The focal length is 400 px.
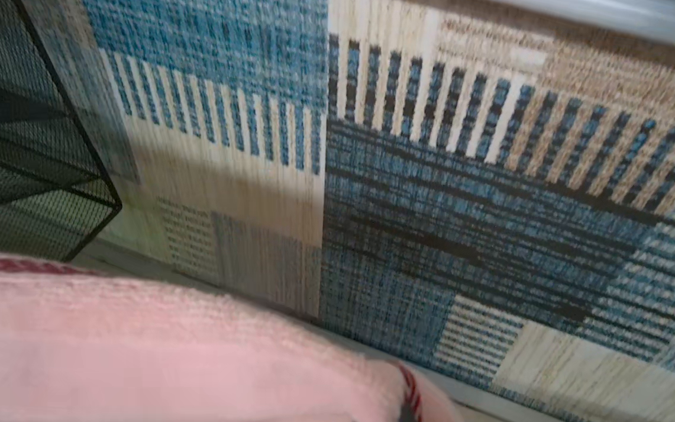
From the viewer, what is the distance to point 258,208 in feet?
1.36

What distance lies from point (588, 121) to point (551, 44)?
0.05 meters

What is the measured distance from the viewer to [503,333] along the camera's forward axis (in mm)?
382

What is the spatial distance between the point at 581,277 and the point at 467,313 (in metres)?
0.11

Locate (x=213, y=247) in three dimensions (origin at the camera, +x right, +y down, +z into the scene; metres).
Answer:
(-0.140, 0.040, 0.484)

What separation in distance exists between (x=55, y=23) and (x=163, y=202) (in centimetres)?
17.9

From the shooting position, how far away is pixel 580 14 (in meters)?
0.18

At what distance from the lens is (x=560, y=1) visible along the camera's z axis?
7.18 inches

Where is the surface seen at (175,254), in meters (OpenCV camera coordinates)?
(-0.194, 0.050, 0.519)

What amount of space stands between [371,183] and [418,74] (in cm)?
10.2

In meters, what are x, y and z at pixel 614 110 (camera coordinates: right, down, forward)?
(0.170, -0.058, 0.225)

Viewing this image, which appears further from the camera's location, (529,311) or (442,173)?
(529,311)

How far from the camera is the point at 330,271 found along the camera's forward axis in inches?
16.94

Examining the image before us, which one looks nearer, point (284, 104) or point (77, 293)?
point (77, 293)

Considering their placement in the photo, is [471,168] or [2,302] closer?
[2,302]

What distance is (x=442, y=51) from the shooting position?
0.25 meters

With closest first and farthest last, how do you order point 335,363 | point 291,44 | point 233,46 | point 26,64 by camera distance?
point 335,363 → point 291,44 → point 233,46 → point 26,64

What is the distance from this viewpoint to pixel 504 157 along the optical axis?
27.5 centimetres

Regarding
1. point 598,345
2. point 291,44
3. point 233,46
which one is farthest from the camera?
point 598,345

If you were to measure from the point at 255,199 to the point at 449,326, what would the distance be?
233 millimetres

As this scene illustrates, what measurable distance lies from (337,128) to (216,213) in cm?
19.0

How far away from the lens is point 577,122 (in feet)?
0.79

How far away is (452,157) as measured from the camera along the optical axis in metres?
0.29
